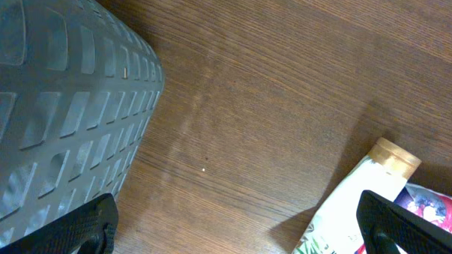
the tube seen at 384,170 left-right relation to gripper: right
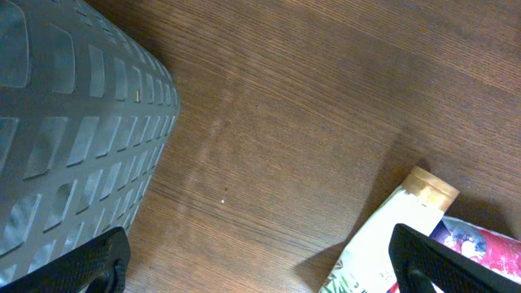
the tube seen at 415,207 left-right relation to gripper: right
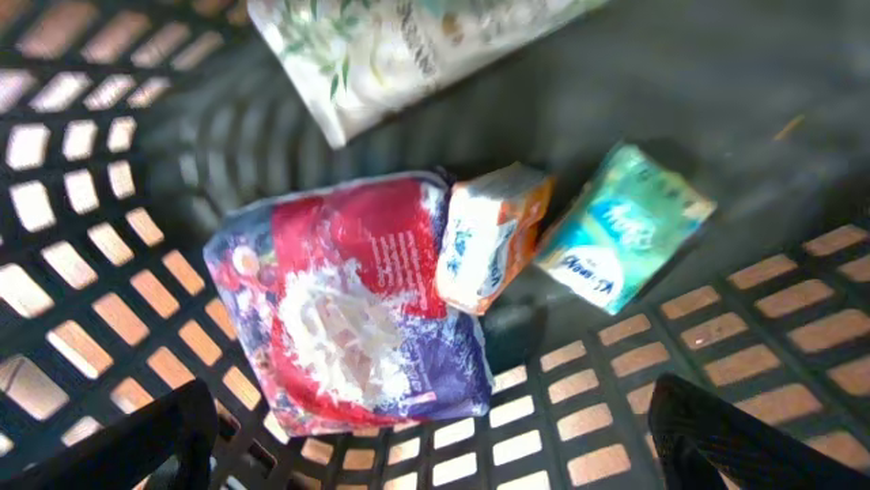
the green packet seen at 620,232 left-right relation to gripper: right
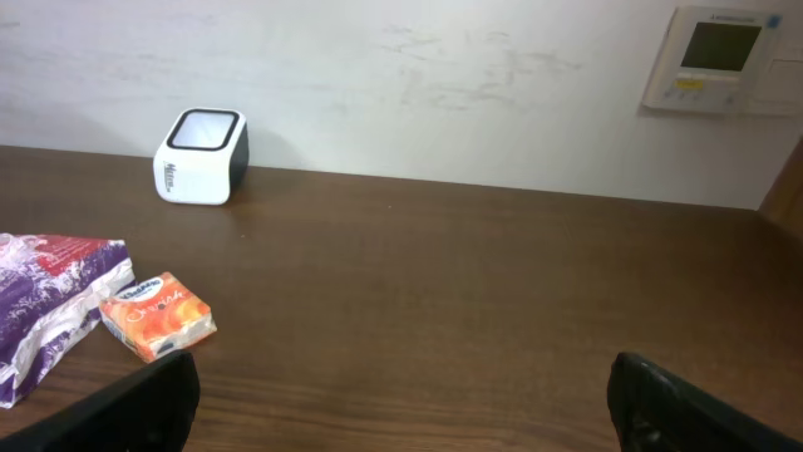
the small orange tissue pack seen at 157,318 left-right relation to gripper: left
